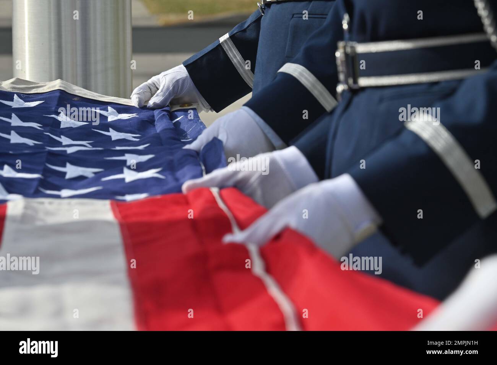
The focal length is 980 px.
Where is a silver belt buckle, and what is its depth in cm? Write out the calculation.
Location: (347, 66)
Edges: (347, 41), (347, 89)
Size in pixels = 89 - 41 = 48 px
Physical size ≈ 6.1 cm
Distance from the camera = focal length · physical size / size in pixels = 980 · 6.1 / 48 = 124.5 cm
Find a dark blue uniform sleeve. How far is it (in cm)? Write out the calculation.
Location: (226, 64)
Edges: (205, 100), (259, 12)
Size in pixels = √((259 - 205)² + (100 - 12)²) = 103 px
Physical size ≈ 21.4 cm
Distance from the camera = focal length · physical size / size in pixels = 980 · 21.4 / 103 = 203.6 cm
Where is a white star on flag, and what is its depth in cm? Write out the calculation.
Location: (135, 175)
Edges: (102, 179), (164, 176)
Size in pixels = √((164 - 102)² + (179 - 176)²) = 62 px
Physical size ≈ 8.9 cm
Distance from the camera = focal length · physical size / size in pixels = 980 · 8.9 / 62 = 140.7 cm
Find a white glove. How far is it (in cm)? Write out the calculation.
Location: (318, 217)
Edges: (223, 239), (373, 209)
Size in pixels = √((373 - 223)² + (239 - 209)²) = 153 px
Physical size ≈ 16.4 cm
Distance from the camera = focal length · physical size / size in pixels = 980 · 16.4 / 153 = 105.0 cm
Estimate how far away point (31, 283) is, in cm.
100.1
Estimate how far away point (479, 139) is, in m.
1.07
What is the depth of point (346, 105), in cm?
126.8
